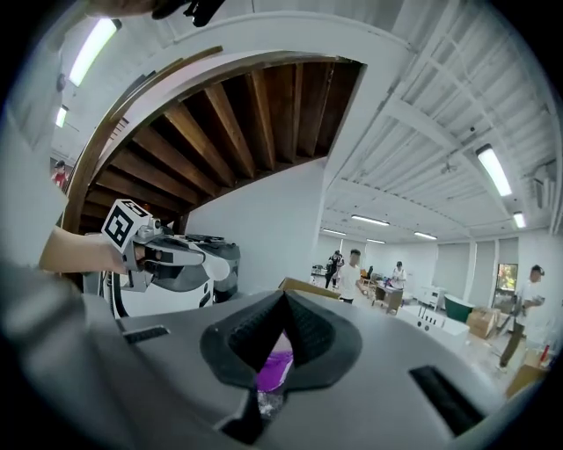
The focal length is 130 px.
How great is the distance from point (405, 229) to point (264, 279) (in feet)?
17.529

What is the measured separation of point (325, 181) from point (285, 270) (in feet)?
4.507

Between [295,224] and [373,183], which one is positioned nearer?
[295,224]

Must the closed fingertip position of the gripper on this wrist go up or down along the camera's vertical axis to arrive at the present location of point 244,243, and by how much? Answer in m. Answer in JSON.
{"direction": "down", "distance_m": 0.180}

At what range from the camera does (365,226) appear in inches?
179.44

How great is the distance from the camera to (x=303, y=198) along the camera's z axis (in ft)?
5.648

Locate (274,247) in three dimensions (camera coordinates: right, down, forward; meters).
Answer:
(-0.124, 0.275, 1.647)

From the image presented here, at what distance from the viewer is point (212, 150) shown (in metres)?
1.026

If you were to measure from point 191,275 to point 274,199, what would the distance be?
1366mm

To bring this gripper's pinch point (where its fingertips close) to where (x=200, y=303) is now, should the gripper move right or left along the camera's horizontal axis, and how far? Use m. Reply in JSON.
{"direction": "left", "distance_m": 0.391}

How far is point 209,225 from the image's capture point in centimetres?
163.3

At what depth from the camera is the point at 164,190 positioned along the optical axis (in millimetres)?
1050

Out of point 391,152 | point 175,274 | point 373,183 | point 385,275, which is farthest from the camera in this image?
point 385,275

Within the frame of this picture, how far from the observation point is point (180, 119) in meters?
0.591

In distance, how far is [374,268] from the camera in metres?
5.160

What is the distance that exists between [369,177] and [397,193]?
2.918ft

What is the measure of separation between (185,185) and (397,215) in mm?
4831

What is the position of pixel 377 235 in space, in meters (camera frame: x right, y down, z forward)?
(3.821, 0.392, 4.804)

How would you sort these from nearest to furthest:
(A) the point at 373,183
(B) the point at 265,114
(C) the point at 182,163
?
(B) the point at 265,114 < (C) the point at 182,163 < (A) the point at 373,183

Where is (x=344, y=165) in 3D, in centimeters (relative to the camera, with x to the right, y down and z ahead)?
(80.0, -80.7, 160.8)

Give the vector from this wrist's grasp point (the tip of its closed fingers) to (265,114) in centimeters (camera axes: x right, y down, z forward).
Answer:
(-14.6, -92.3, 74.9)

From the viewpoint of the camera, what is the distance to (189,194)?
1.415 meters

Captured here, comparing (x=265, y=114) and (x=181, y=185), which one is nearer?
(x=265, y=114)

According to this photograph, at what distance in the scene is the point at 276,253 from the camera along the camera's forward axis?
164.2 centimetres

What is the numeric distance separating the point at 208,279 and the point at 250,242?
102.7 centimetres

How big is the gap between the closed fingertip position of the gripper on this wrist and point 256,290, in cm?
144.4
